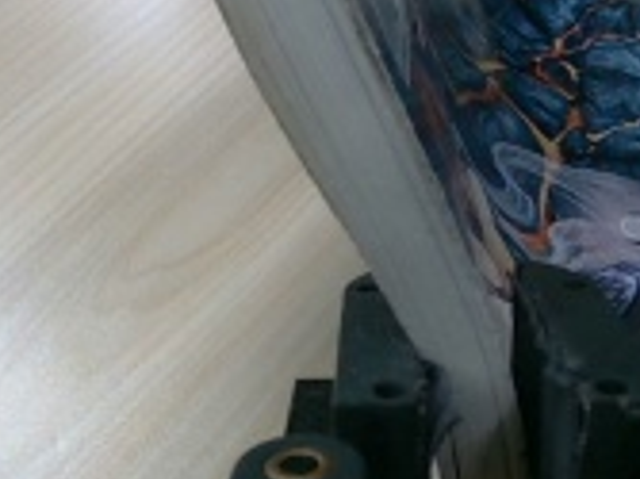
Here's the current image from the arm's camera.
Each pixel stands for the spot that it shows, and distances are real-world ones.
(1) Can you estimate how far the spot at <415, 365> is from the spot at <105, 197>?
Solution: Looks like 207 mm.
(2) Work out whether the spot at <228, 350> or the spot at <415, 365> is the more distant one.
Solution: The spot at <228, 350>, by depth.
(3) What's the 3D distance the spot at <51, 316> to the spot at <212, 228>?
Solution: approx 51 mm
